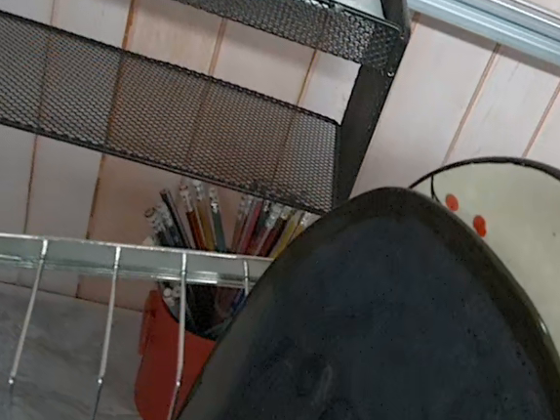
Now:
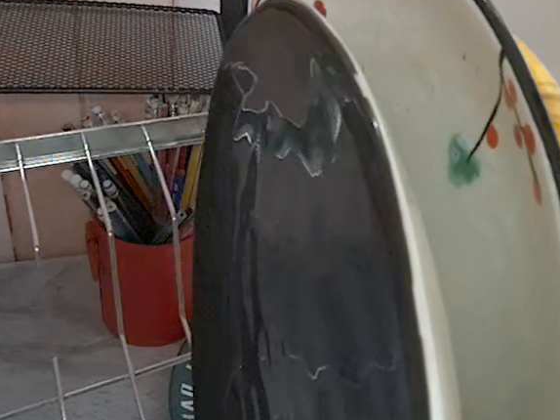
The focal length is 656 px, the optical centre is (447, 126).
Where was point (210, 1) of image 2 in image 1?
[334, 109]
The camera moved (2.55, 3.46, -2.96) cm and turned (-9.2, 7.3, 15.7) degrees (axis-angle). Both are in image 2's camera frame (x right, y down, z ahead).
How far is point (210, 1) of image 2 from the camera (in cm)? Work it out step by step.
Match in image 1: (334, 109)
Lens distortion: small, but non-square pixels can throw off triangulation
Estimated depth ~ 57.1 cm
